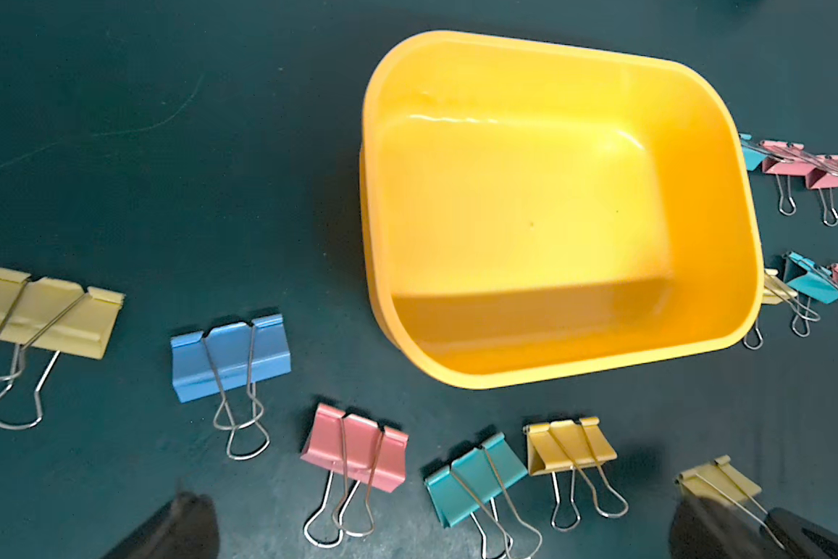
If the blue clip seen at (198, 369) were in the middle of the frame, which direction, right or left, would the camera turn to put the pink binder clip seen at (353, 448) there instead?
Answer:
right
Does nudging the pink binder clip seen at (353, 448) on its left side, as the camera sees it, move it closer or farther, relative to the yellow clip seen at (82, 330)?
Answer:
farther
